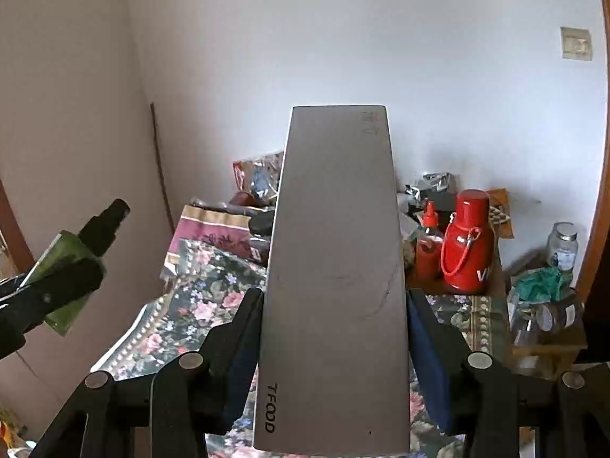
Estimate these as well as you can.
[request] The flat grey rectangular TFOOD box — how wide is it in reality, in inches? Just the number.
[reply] 1.9
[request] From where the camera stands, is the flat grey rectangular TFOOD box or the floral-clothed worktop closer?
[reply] flat grey rectangular TFOOD box
